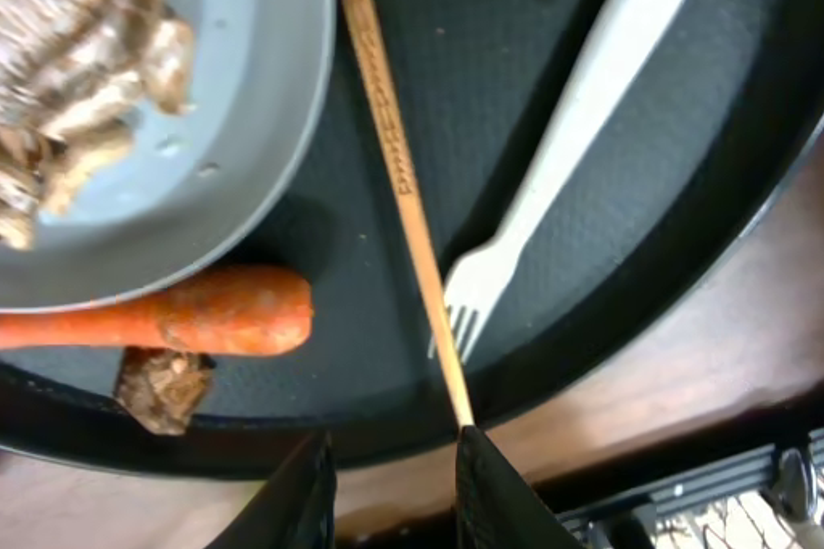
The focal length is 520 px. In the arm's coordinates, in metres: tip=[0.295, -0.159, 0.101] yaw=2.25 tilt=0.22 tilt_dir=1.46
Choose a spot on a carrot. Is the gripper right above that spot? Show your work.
Carrot: pixel (235, 311)
Spot straight below the gripper: (351, 192)
Offset right in the image ≈ -0.041 m
Offset up in the image ≈ -0.027 m
Image right, in the arm's axes = (cos(yaw), sin(yaw)) = (cos(2.25), sin(2.25)) = (-0.628, 0.778)
Image up, in the arm's axes = (-sin(yaw), cos(yaw)) = (-0.778, -0.628)
Move = offset right * image right + offset up * image up = -0.041 * (-0.628, 0.778) + (-0.027) * (-0.778, -0.628) = (0.047, -0.015) m
Goal = tip + move = (0.295, -0.159) + (0.047, -0.015) = (0.342, -0.174) m
Distance to move = sqrt(0.047^2 + (-0.015)^2) = 0.049 m
Lined up (within 0.02 m)? 0.049 >= 0.02, so no
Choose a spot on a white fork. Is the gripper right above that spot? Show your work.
White fork: pixel (644, 2)
Spot straight below the gripper: (351, 192)
Offset right in the image ≈ 0.087 m
Offset up in the image ≈ 0.061 m
Image right, in the arm's axes = (cos(yaw), sin(yaw)) = (cos(2.25), sin(2.25)) = (-0.628, 0.778)
Image up, in the arm's axes = (-sin(yaw), cos(yaw)) = (-0.778, -0.628)
Move = offset right * image right + offset up * image up = 0.087 * (-0.628, 0.778) + 0.061 * (-0.778, -0.628) = (-0.102, 0.029) m
Goal = tip + move = (0.295, -0.159) + (-0.102, 0.029) = (0.193, -0.130) m
Distance to move = sqrt((-0.102)^2 + 0.029^2) = 0.106 m
Lined up (within 0.02 m)? 0.106 >= 0.02, so no
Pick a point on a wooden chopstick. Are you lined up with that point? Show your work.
Wooden chopstick: pixel (372, 60)
Spot straight below the gripper: (351, 192)
Offset right in the image ≈ 0.006 m
Offset up in the image ≈ 0.046 m
Image right, in the arm's axes = (cos(yaw), sin(yaw)) = (cos(2.25), sin(2.25)) = (-0.628, 0.778)
Image up, in the arm's axes = (-sin(yaw), cos(yaw)) = (-0.778, -0.628)
Move = offset right * image right + offset up * image up = 0.006 * (-0.628, 0.778) + 0.046 * (-0.778, -0.628) = (-0.040, -0.024) m
Goal = tip + move = (0.295, -0.159) + (-0.040, -0.024) = (0.255, -0.183) m
Distance to move = sqrt((-0.040)^2 + (-0.024)^2) = 0.047 m
Lined up (within 0.02 m)? 0.047 >= 0.02, so no
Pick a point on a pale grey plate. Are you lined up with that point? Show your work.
Pale grey plate: pixel (171, 205)
Spot straight below the gripper: (351, 192)
Offset right in the image ≈ -0.059 m
Offset up in the image ≈ 0.002 m
Image right, in the arm's axes = (cos(yaw), sin(yaw)) = (cos(2.25), sin(2.25)) = (-0.628, 0.778)
Image up, in the arm's axes = (-sin(yaw), cos(yaw)) = (-0.778, -0.628)
Move = offset right * image right + offset up * image up = -0.059 * (-0.628, 0.778) + 0.002 * (-0.778, -0.628) = (0.035, -0.047) m
Goal = tip + move = (0.295, -0.159) + (0.035, -0.047) = (0.330, -0.206) m
Distance to move = sqrt(0.035^2 + (-0.047)^2) = 0.059 m
Lined up (within 0.02 m)? 0.059 >= 0.02, so no
